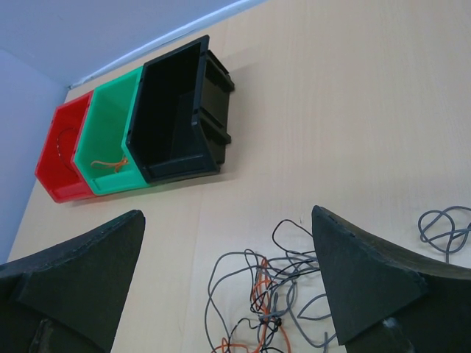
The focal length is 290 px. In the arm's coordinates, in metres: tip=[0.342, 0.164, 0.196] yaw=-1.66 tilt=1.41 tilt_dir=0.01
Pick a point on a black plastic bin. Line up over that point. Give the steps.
Black plastic bin: pixel (177, 140)
Going straight down, the gripper lands at: (324, 270)
Offset right in the image ≈ -0.191 m
Offset up in the image ≈ 0.215 m
Image right, in the arm's axes = (cos(yaw), sin(yaw)) = (cos(-1.66), sin(-1.66)) = (-0.089, -0.996)
Image up, in the arm's axes = (-sin(yaw), cos(yaw)) = (0.996, -0.089)
Move = offset right · image right + offset up · image up = -0.191 · (-0.089, -0.996) + 0.215 · (0.996, -0.089) = (0.231, 0.171) m
Target = tip + move = (0.342, 0.164) + (0.231, 0.171) = (0.573, 0.335) m
Length of the move = √(0.231² + 0.171²) = 0.287 m
Lined up before the move (within 0.02 m)? 0.287 ≥ 0.02, so no
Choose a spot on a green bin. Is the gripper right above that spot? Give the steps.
Green bin: pixel (101, 148)
Going straight down, the gripper lands at: (324, 270)
Offset right in the image ≈ -0.322 m
Offset up in the image ≈ 0.222 m
Image right, in the arm's axes = (cos(yaw), sin(yaw)) = (cos(-1.66), sin(-1.66)) = (-0.089, -0.996)
Image up, in the arm's axes = (-sin(yaw), cos(yaw)) = (0.996, -0.089)
Move = offset right · image right + offset up · image up = -0.322 · (-0.089, -0.996) + 0.222 · (0.996, -0.089) = (0.250, 0.301) m
Target = tip + move = (0.342, 0.164) + (0.250, 0.301) = (0.592, 0.465) m
Length of the move = √(0.250² + 0.301²) = 0.391 m
Lined up (within 0.02 m)? 0.391 ≥ 0.02, so no
